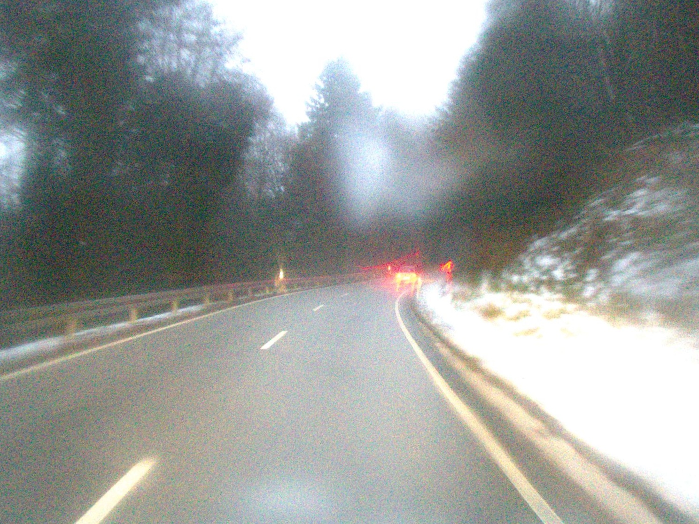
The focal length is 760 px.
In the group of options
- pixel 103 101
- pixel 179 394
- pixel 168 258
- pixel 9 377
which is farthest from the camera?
pixel 168 258

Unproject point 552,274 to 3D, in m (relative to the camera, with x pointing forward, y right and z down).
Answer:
(15.29, 4.09, 0.24)

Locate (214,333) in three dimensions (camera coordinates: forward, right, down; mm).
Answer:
(17329, -3095, 1560)

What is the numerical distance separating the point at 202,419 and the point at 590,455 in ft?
12.3

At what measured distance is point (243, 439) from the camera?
6.79 m

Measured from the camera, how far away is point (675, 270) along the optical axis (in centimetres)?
1007

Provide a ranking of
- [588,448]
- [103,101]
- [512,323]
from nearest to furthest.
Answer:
1. [588,448]
2. [512,323]
3. [103,101]

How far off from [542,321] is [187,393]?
760 centimetres

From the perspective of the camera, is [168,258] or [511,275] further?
[168,258]

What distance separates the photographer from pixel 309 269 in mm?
67661

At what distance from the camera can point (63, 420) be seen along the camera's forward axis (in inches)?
293

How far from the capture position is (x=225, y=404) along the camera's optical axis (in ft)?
27.1

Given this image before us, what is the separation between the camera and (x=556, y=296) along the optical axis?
1444 centimetres

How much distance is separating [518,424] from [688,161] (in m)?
5.83

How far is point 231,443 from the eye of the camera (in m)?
6.67

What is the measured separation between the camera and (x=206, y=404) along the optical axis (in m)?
8.32

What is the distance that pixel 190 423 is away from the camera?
737 cm

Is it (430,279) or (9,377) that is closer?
(9,377)

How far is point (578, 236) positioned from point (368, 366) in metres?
5.01

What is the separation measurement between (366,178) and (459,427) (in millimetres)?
72978

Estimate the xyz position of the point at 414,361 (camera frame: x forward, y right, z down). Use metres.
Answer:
(13.07, 1.12, 1.63)

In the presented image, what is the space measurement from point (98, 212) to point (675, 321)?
2415 centimetres

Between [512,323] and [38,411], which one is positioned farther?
[512,323]
